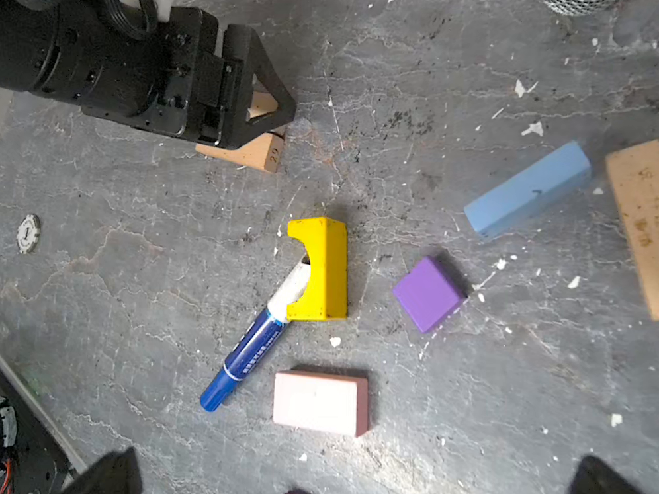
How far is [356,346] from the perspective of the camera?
0.280 metres

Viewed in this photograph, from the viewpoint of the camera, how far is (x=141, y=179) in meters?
0.410

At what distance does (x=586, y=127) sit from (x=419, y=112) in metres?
0.096

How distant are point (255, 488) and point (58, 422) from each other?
9.22 inches

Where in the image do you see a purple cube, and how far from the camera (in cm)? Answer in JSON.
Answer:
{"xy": [427, 294], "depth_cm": 24.4}

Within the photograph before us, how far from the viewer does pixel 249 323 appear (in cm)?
32.7

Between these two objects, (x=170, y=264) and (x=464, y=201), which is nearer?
(x=464, y=201)

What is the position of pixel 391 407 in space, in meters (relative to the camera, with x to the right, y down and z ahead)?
(0.037, 0.088, 0.265)

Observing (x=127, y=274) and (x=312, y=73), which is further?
(x=127, y=274)

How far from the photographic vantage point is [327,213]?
0.302m

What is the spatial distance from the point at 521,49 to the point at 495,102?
0.032m

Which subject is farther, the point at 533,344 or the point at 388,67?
the point at 388,67

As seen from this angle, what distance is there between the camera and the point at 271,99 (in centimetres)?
31.3

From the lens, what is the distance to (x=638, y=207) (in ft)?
0.645

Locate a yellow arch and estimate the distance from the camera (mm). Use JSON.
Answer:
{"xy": [321, 271], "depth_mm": 266}

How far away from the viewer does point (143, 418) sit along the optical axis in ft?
1.225

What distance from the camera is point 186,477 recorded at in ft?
1.122

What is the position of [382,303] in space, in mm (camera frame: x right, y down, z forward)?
(33, 32, 274)

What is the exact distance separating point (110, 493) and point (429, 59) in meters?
0.265

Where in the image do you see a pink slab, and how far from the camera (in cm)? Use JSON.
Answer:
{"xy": [318, 403], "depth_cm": 27.3}
